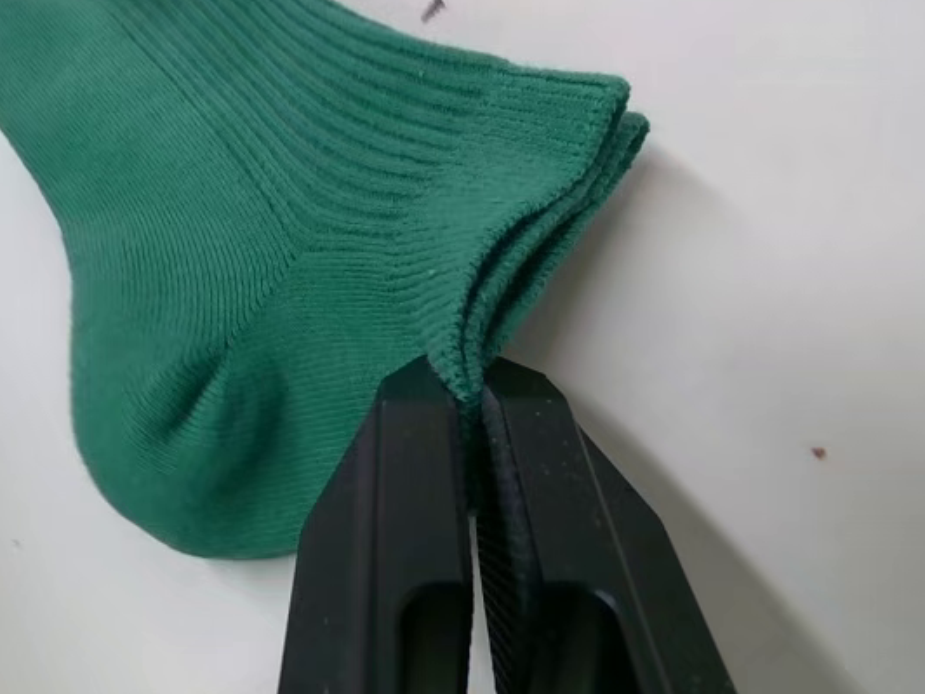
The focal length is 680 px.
1. Looking at this photo, what's the depth of the cuff at column 539, row 153?
A. 19 centimeters
B. 37 centimeters
C. 75 centimeters
D. 9 centimeters
D
2. Measure longest side of the cuff at column 539, row 153.
A. 1 centimeter
B. 4 centimeters
C. 2 centimeters
D. 9 centimeters
B
